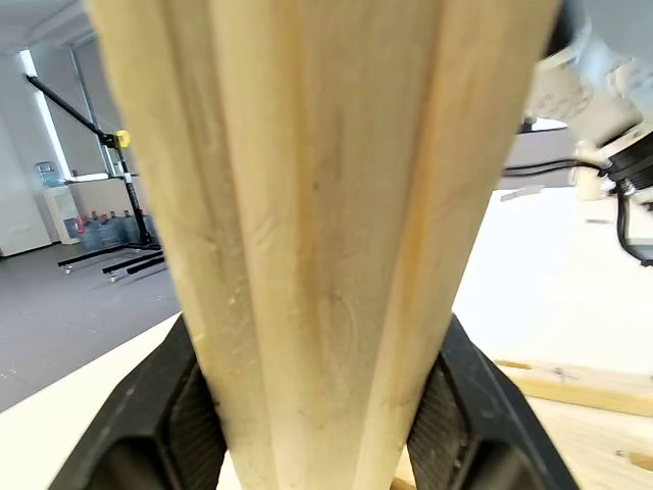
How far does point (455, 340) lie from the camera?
0.208ft

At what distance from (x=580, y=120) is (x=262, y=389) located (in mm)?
345

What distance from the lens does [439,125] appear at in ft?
0.144

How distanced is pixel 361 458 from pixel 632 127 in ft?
1.119

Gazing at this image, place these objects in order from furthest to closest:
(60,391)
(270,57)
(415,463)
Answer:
(60,391) > (415,463) > (270,57)

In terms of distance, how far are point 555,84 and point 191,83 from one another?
0.316 metres

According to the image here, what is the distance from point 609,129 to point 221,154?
349mm

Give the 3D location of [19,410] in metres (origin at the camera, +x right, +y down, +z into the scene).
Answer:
(-0.311, 0.146, 0.309)

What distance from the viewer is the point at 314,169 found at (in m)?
0.045

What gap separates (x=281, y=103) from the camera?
4.1 centimetres

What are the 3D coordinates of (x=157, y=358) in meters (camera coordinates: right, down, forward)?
(-0.033, 0.018, 0.061)

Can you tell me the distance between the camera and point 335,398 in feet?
0.198

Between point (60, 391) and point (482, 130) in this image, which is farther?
point (60, 391)

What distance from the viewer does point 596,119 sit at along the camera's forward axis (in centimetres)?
26.0

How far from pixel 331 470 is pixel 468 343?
0.043 meters

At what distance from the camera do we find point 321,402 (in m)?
0.060

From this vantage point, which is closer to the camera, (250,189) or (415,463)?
(250,189)

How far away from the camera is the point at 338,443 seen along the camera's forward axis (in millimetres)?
67

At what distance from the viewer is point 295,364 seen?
5.7cm

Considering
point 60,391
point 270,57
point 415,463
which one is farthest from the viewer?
point 60,391

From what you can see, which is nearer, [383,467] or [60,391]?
[383,467]

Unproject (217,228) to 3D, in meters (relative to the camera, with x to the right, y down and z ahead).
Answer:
(-0.017, -0.006, 0.049)

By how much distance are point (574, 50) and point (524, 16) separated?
0.278 m
